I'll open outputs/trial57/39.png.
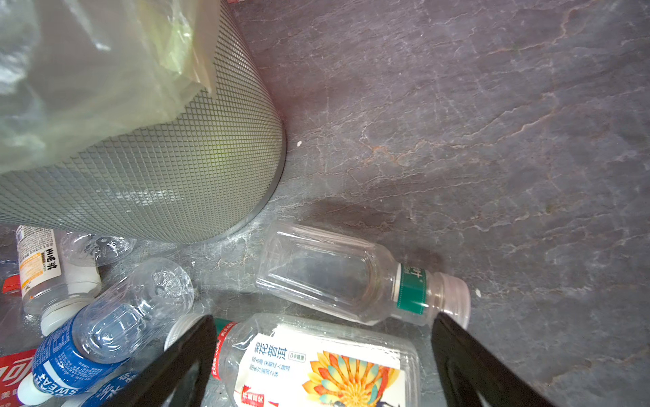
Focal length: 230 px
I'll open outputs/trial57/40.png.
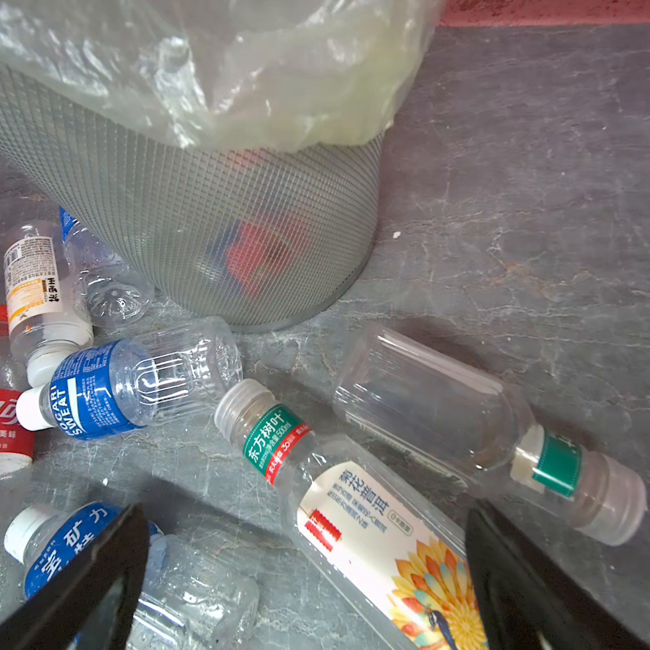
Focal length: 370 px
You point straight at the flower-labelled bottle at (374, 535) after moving 37 millimetres to the right and 83 millimetres down.
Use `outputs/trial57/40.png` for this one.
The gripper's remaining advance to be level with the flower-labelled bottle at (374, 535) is 52 millimetres.
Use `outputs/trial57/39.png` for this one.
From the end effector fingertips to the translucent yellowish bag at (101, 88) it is 110 millimetres.
